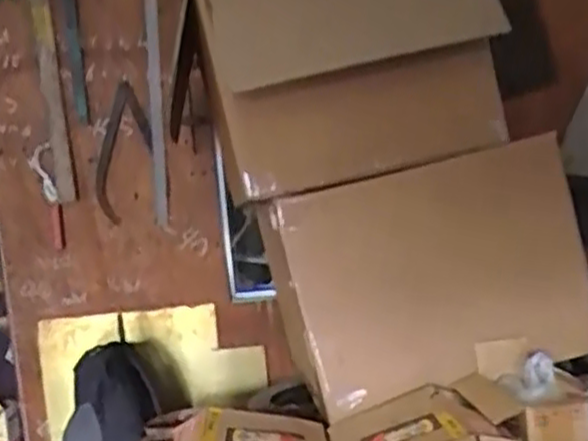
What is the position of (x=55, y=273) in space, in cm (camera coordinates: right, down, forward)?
(-59.8, 13.2, 192.8)

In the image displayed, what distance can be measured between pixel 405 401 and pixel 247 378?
74.1 centimetres

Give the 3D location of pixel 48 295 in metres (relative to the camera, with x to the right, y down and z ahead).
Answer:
(-0.622, 0.189, 1.949)

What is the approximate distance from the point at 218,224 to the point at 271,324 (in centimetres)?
28.5

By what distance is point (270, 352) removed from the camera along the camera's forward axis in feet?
6.213

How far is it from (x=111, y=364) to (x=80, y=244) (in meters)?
0.353

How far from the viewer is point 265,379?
6.359 ft

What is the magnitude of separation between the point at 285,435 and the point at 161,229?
2.753ft

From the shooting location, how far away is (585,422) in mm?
1109

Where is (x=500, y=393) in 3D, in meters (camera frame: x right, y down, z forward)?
(0.327, 0.274, 1.204)

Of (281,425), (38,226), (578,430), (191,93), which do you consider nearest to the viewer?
(578,430)

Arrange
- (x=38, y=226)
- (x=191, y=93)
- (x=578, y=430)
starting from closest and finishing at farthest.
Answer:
(x=578, y=430) → (x=191, y=93) → (x=38, y=226)

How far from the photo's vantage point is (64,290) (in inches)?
76.06

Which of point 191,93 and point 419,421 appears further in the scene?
point 191,93

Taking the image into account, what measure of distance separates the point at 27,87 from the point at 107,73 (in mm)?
187

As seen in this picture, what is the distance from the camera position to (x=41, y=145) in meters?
1.800

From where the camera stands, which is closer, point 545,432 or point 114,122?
point 545,432

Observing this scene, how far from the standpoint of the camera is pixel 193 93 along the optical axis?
1723 mm

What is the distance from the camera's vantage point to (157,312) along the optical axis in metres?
1.974

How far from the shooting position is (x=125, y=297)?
192.6cm

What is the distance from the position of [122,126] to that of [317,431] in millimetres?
917

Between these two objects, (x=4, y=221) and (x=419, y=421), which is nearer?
(x=419, y=421)

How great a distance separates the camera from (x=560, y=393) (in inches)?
46.32
